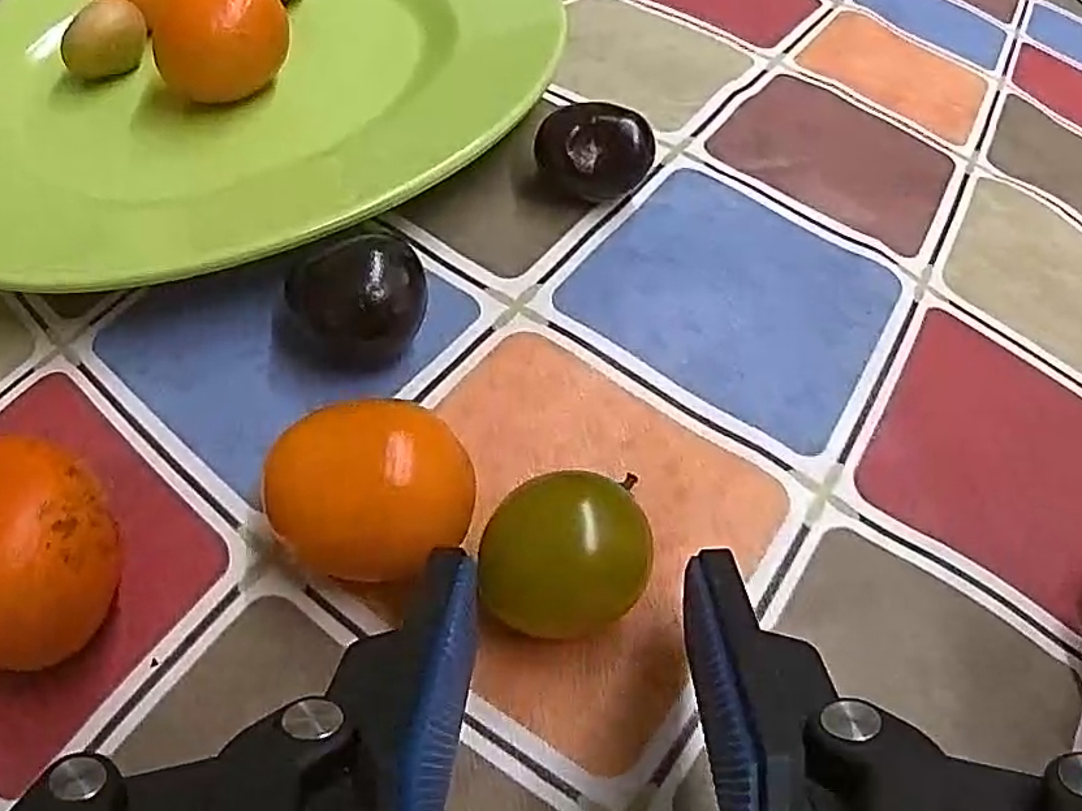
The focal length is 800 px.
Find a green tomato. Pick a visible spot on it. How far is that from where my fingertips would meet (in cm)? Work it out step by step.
Where the fingertips would meet: pixel (578, 576), depth ≈ 13.1 cm
Green tomato: pixel (567, 555), depth ≈ 11.4 cm
Forward = object depth - fingertip depth = 11.4 - 13.1 = -1.7 cm
Right of the fingertips ≈ -0.2 cm
Down from the fingertips ≈ -0.8 cm
Straight-line distance = √(forward² + right² + down²) = √((-1.7)² + (-0.2)² + (-0.8)²) = 1.9 cm
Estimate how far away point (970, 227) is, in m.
0.21
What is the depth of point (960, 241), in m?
0.21
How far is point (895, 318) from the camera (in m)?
0.18
